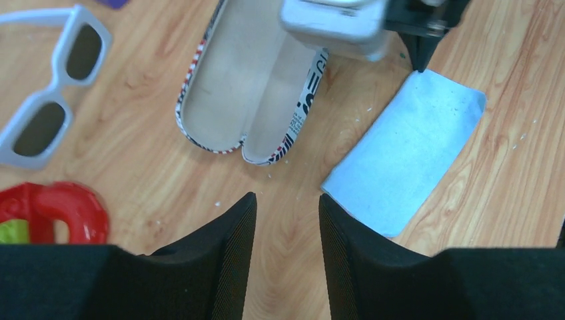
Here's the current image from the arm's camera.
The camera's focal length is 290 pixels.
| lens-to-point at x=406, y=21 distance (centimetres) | 9.5 |
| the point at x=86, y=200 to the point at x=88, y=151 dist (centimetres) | 4.9 |
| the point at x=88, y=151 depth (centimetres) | 25.5 |
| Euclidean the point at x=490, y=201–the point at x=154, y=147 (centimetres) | 27.5 |
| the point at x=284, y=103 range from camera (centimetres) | 24.8 |
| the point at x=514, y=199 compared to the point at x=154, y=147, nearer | point at x=514, y=199 |
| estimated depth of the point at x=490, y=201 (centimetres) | 21.5 |
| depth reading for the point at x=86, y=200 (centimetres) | 23.3 |
